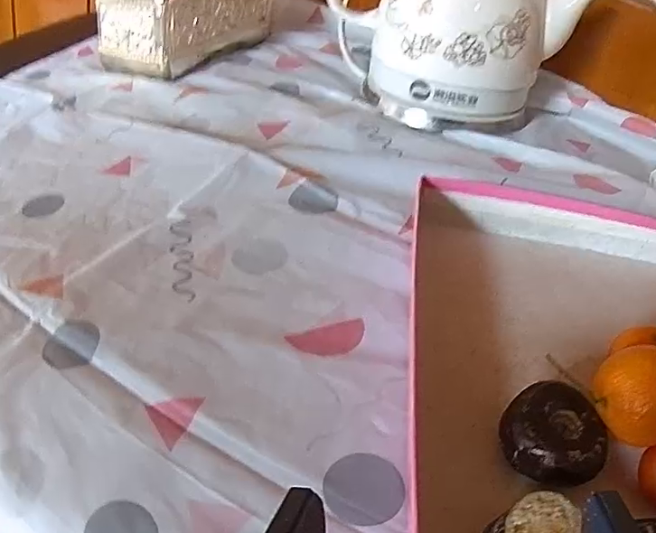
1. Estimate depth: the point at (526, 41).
41 centimeters
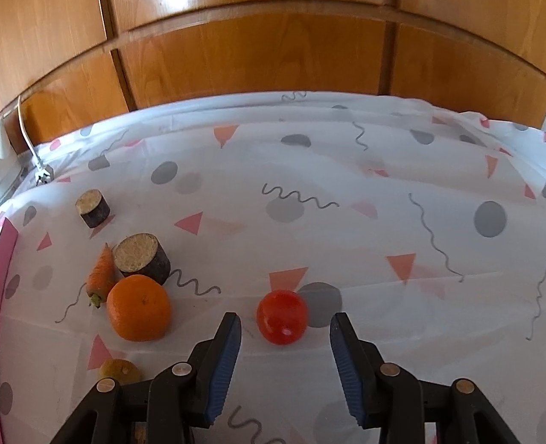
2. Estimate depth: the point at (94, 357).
13 centimeters
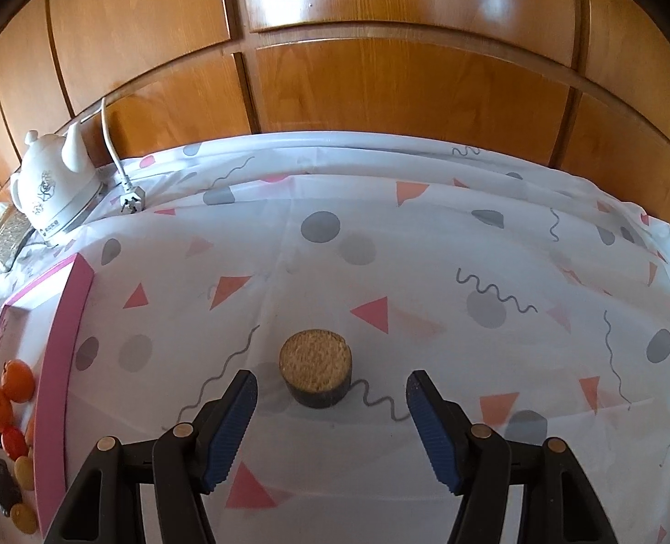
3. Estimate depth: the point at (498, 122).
25 centimeters
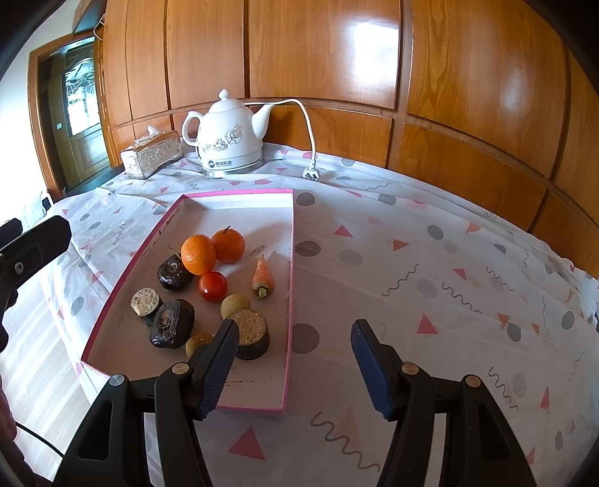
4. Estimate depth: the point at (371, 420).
14 centimeters
